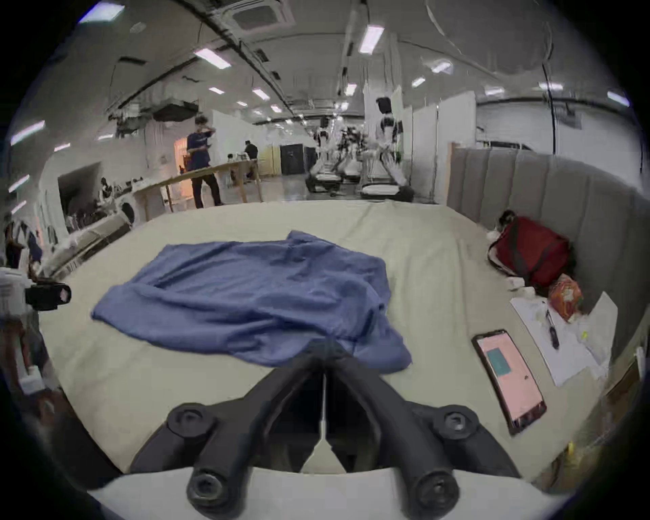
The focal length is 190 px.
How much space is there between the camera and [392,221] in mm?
669

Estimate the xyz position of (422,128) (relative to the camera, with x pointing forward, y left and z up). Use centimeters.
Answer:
(273.2, -181.6, 244.8)

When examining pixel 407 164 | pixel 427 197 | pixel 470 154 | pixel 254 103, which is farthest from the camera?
pixel 254 103

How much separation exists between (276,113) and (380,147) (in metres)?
6.823

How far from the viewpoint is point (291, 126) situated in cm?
649.9

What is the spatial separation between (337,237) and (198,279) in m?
0.376

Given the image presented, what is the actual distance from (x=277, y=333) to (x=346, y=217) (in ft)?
1.835

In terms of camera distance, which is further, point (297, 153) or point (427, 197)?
point (297, 153)

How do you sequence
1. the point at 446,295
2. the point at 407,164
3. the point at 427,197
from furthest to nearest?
the point at 407,164 → the point at 427,197 → the point at 446,295

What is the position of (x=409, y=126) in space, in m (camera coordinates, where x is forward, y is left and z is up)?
(3.267, -1.829, 2.914)

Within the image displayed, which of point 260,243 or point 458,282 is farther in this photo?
point 260,243

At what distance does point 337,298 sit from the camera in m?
0.294

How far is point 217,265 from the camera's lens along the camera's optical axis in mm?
398

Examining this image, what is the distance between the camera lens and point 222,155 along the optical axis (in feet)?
19.205

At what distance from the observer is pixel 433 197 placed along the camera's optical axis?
2.837m

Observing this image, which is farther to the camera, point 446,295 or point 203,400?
point 446,295

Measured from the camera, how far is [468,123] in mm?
1547

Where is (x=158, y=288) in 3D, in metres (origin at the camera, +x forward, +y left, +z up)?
(0.311, 0.361, -0.062)

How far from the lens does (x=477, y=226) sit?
620 mm

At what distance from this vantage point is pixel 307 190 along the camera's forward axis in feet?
13.435

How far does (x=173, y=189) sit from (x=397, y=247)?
8.747m

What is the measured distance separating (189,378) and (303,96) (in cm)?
914.5

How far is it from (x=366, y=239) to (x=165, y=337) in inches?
19.97
